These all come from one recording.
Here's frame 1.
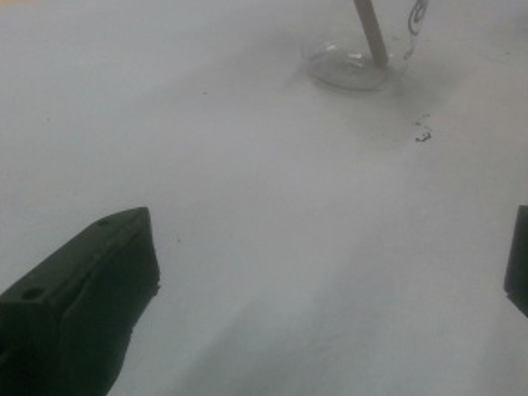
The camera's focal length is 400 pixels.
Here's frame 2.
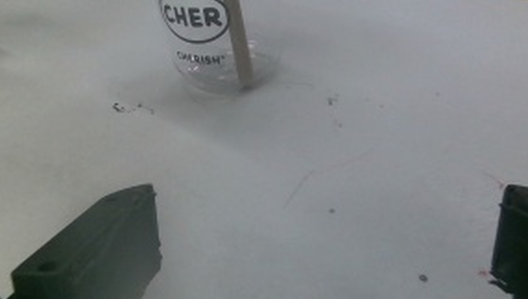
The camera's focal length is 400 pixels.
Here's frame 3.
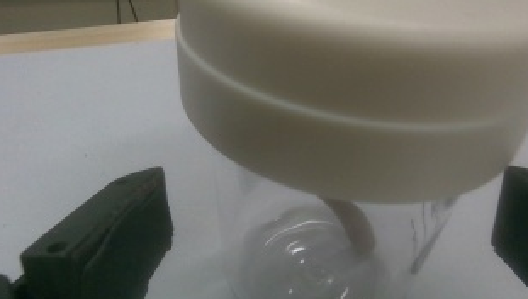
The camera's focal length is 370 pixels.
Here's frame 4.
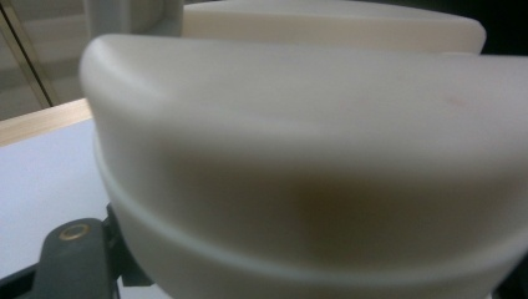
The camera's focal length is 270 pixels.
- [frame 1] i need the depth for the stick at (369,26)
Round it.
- 21 centimetres.
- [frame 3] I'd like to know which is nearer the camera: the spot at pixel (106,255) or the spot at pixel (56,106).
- The spot at pixel (106,255).
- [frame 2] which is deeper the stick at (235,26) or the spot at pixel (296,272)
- The stick at (235,26).
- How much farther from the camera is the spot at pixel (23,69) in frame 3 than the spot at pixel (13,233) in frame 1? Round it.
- 11 centimetres.
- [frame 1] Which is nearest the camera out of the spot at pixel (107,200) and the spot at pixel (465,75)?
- The spot at pixel (107,200).
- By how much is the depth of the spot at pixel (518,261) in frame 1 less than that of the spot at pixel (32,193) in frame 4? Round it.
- 9 centimetres.
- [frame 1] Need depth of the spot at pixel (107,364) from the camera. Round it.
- 7 centimetres.
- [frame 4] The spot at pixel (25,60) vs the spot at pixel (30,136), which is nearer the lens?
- The spot at pixel (30,136).
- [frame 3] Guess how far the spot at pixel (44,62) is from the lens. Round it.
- 28 centimetres.
